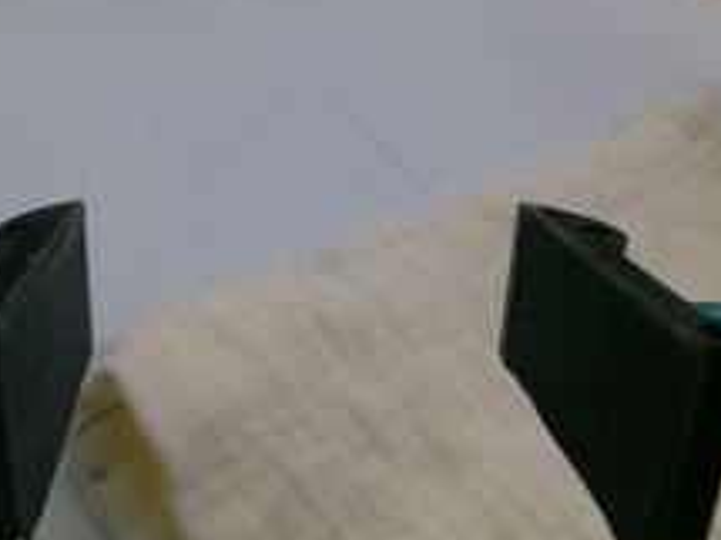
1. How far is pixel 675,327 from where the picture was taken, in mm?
77
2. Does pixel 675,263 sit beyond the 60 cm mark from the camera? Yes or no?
no
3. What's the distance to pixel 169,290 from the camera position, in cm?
17.6
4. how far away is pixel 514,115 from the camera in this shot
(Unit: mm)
291
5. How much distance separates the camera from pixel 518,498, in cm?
18.1
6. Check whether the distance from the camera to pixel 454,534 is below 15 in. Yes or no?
yes
